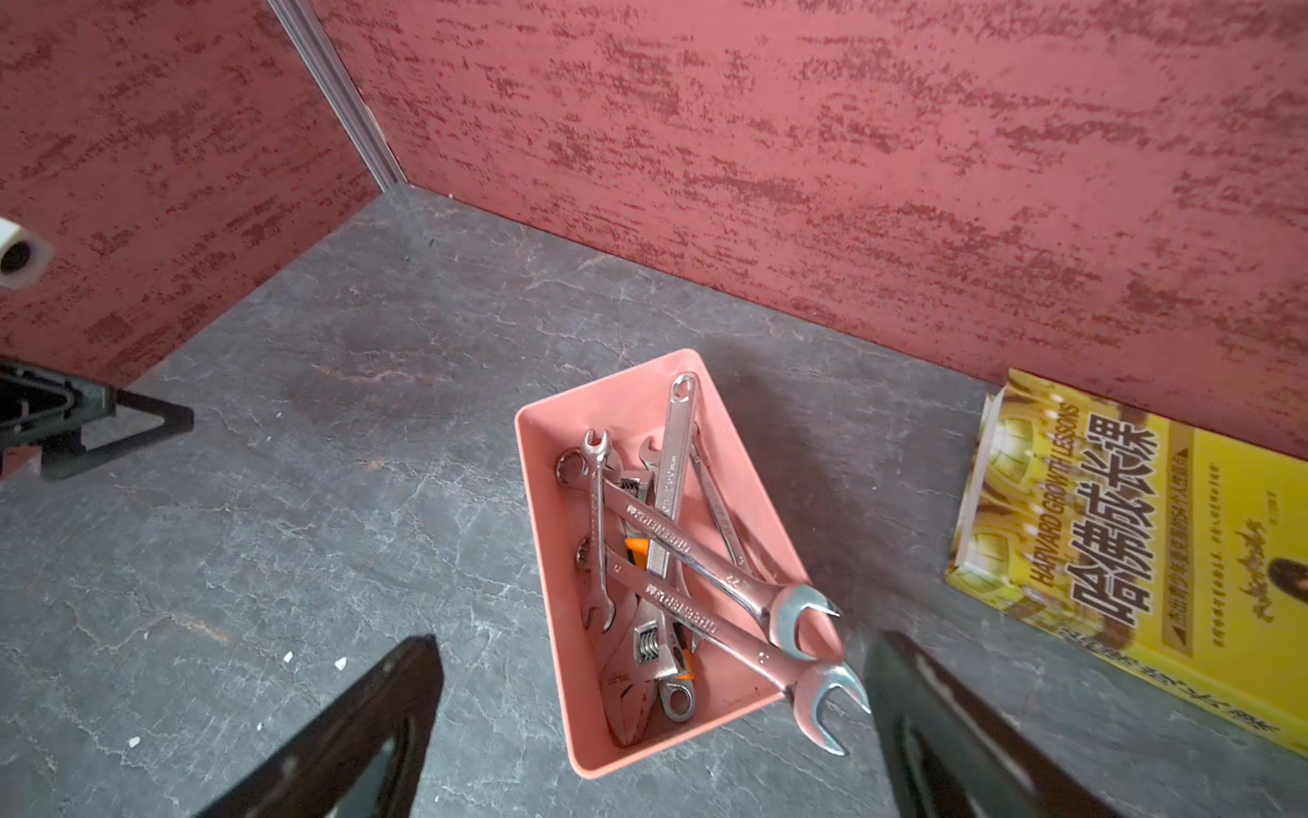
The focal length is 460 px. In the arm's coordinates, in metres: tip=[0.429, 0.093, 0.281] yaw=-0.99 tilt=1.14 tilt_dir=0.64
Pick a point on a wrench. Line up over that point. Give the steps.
Wrench: at (774, 603)
Where the gripper would land: (696, 752)
Offset right in the image ≈ 0.053 m
Offset up in the image ≈ 0.062 m
Image right, in the arm's axes = (cos(yaw), sin(yaw)) = (cos(-0.99), sin(-0.99)) = (0.549, -0.836)
Image up, in the arm's axes = (-sin(yaw), cos(yaw)) = (0.836, 0.549)
Move = offset right * image right + offset up * image up = 0.053 * (0.549, -0.836) + 0.062 * (0.836, 0.549) = (0.081, -0.010) m
New position = tip + move = (0.429, 0.093) + (0.081, -0.010) = (0.510, 0.083) m
Distance to move = sqrt(0.081^2 + (-0.010)^2) = 0.082 m
Lined up to begin with (within 0.02 m)? 0.082 >= 0.02, so no
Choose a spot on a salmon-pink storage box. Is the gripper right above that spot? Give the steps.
Salmon-pink storage box: at (620, 404)
Where the gripper would land: (696, 752)
Offset right in the image ≈ -0.050 m
Offset up in the image ≈ 0.225 m
Image right, in the arm's axes = (cos(yaw), sin(yaw)) = (cos(-0.99), sin(-0.99)) = (0.549, -0.836)
Image up, in the arm's axes = (-sin(yaw), cos(yaw)) = (0.836, 0.549)
Move = offset right * image right + offset up * image up = -0.050 * (0.549, -0.836) + 0.225 * (0.836, 0.549) = (0.161, 0.165) m
New position = tip + move = (0.429, 0.093) + (0.161, 0.165) = (0.590, 0.258) m
Distance to move = sqrt(0.161^2 + 0.165^2) = 0.231 m
Lined up (within 0.02 m)? 0.231 >= 0.02, so no
